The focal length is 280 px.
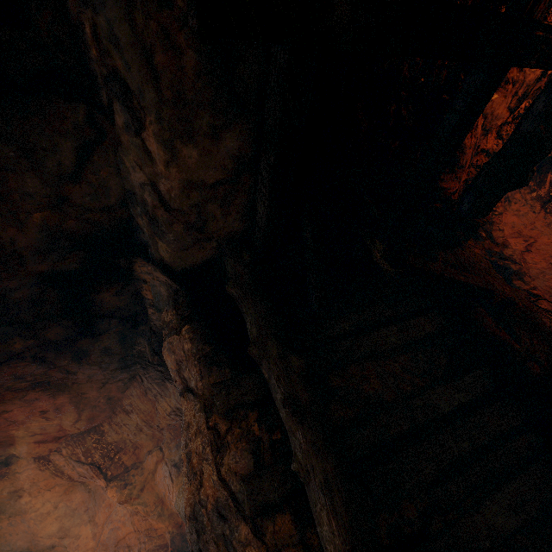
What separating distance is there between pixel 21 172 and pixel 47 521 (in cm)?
930

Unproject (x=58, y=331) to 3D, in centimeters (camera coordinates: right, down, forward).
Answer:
(-314, 80, 398)

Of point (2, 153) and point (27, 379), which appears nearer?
point (2, 153)

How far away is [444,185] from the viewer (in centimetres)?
341

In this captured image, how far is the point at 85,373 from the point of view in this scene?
16.9ft

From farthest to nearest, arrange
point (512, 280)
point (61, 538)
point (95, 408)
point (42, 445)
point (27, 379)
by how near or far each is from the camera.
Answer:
point (61, 538)
point (42, 445)
point (95, 408)
point (27, 379)
point (512, 280)

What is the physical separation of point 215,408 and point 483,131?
4.43 metres

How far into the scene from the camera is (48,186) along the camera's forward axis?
2537 mm

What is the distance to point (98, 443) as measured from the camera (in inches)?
265

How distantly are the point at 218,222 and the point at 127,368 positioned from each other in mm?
4374

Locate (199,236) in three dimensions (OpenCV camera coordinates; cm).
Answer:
(-80, -41, 290)

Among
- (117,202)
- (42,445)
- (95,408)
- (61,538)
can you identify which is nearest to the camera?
(117,202)

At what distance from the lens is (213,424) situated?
8.15ft

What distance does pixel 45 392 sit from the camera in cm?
515

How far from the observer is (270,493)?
1.93 metres

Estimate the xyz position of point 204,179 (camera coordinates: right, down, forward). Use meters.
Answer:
(-0.65, -0.88, 2.52)

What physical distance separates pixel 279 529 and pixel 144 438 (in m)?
6.35

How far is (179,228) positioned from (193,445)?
2.11m

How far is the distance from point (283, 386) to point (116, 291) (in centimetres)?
314

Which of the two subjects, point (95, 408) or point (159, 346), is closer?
point (159, 346)

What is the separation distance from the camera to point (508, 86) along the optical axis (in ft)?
9.78

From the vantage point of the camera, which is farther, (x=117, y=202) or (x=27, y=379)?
(x=27, y=379)

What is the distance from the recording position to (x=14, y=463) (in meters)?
6.77
